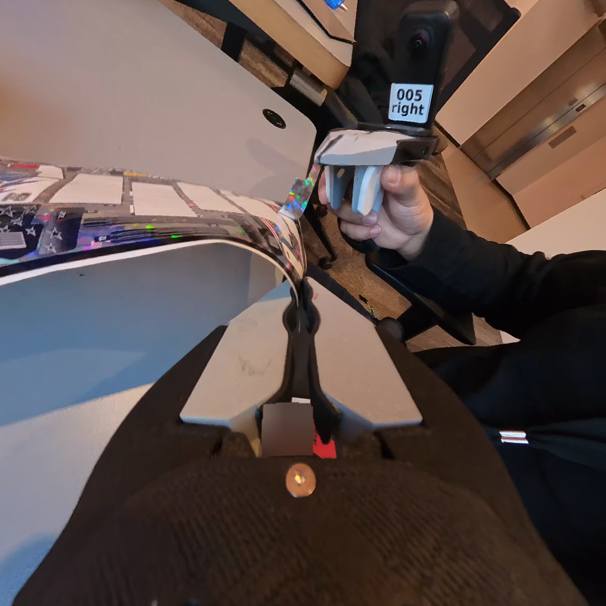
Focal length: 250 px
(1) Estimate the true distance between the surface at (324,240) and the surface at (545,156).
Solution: Looks like 5538 millimeters.
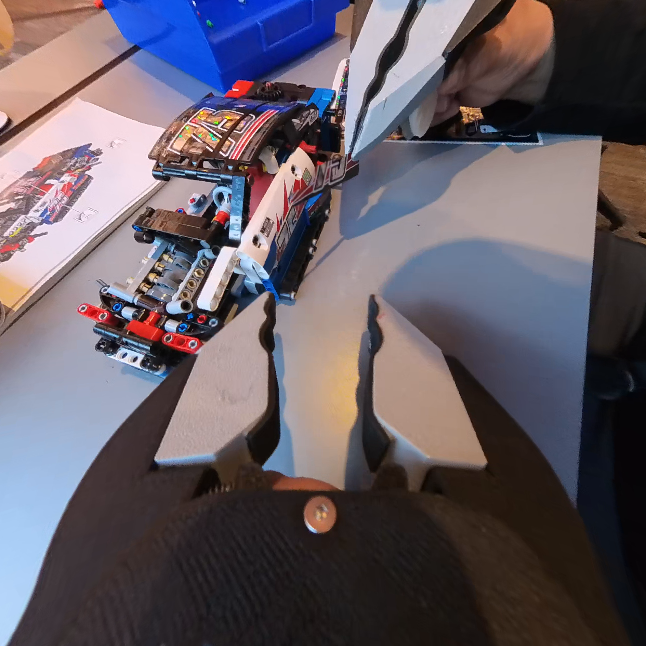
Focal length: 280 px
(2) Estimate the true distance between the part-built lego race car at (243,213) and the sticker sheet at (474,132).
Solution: Looks like 241 millimeters.
